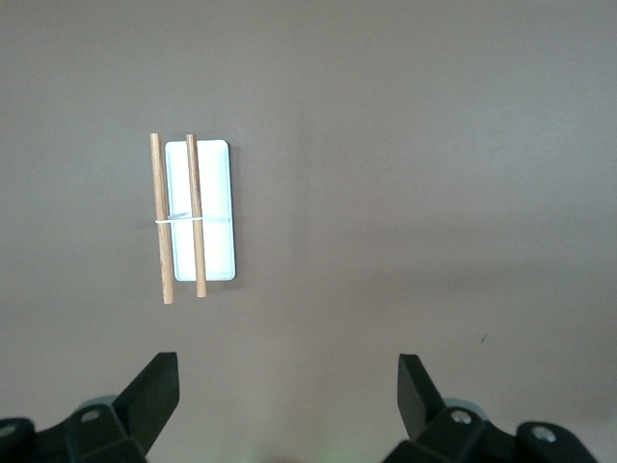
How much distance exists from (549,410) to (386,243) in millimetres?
453

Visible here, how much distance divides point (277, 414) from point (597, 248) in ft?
2.155

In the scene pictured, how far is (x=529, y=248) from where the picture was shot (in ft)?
2.168

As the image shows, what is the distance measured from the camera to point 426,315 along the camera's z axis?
0.678 metres

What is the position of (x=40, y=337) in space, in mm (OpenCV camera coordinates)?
(-501, 187, 684)

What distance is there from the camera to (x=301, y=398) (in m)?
0.699

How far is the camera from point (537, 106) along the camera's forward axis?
0.629 meters

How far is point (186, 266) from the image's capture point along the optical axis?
2.170 feet

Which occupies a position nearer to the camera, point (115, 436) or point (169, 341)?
point (115, 436)

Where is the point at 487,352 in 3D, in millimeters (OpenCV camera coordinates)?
(325, 216, 687)

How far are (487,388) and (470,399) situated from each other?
0.038m

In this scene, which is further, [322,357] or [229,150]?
[322,357]

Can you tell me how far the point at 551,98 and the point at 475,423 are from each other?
70.0cm

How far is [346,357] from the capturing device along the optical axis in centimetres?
68.8

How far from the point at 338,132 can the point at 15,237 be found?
601 millimetres

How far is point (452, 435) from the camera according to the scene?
0.098 m

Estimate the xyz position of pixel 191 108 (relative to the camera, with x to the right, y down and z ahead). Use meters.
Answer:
(-0.204, -0.215, 0.631)

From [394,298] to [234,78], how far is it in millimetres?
471

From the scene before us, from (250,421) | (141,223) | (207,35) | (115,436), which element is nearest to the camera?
(115,436)

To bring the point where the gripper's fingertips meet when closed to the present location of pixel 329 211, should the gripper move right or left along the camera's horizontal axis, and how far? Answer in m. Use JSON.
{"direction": "right", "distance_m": 0.041}

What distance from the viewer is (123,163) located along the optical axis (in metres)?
0.643

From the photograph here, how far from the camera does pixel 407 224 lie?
656mm

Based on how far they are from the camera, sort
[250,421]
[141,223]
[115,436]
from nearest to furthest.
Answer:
[115,436]
[141,223]
[250,421]

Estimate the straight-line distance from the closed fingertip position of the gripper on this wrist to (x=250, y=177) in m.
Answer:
0.517

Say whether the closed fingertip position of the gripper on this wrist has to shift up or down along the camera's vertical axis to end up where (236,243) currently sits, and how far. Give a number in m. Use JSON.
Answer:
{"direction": "up", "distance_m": 0.048}

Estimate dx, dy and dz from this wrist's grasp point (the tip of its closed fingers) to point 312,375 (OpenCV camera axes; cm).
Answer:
(1.3, 19.8, 52.9)

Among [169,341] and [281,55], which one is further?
[169,341]
